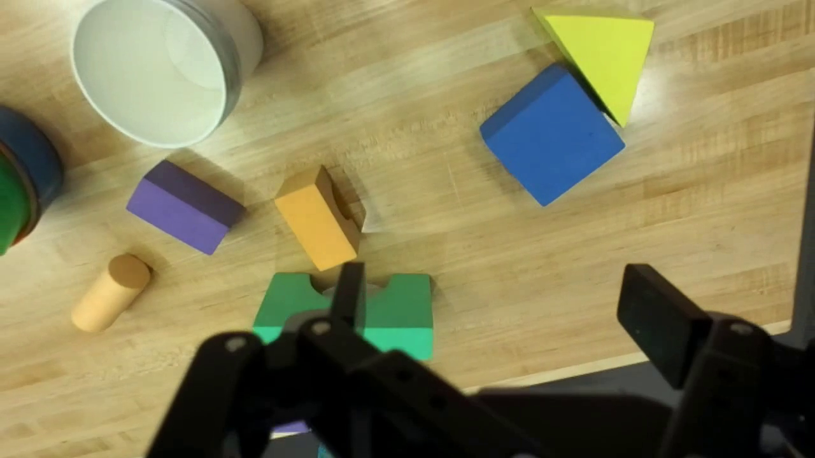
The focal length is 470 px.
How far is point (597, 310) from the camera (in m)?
0.478
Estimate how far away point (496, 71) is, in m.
0.353
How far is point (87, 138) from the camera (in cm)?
38.6
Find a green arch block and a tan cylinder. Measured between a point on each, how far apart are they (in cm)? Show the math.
Green arch block: at (397, 312), depth ≈ 40.8 cm
Tan cylinder: at (111, 293), depth ≈ 42.5 cm
Offset across the image ≈ 26.1 cm
Depth offset = 42.5 - 40.8 = 1.7 cm
Total distance = √(offset across the image² + depth offset²) = √(26.1² + 1.7²) = 26.2 cm
